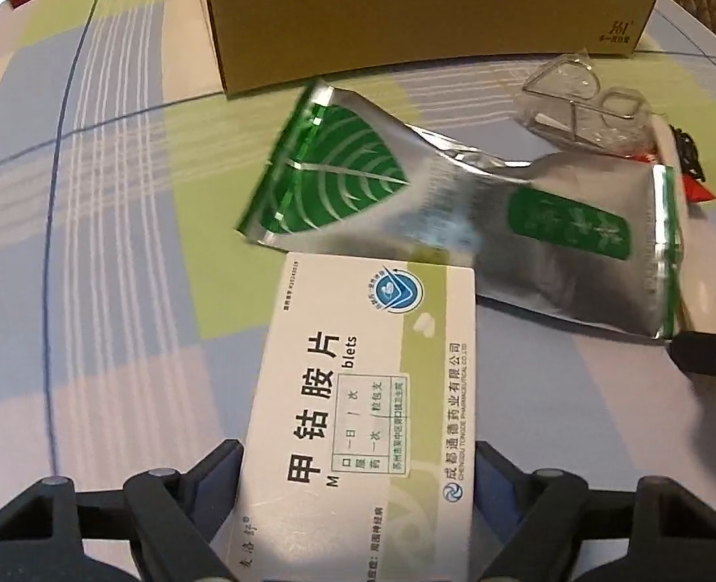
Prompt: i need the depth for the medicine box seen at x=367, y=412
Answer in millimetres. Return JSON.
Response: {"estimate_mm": 149}

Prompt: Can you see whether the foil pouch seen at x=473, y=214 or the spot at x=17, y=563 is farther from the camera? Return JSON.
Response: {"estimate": "foil pouch seen at x=473, y=214"}

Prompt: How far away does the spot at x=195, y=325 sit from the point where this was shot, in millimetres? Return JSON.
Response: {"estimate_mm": 191}

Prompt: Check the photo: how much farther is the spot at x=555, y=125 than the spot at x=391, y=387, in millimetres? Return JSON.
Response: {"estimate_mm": 107}

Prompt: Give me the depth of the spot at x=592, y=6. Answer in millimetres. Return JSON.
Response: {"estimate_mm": 286}

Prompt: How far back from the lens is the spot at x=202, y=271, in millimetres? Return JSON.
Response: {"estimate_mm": 205}

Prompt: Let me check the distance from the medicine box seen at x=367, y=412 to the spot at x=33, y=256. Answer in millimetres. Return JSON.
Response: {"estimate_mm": 179}

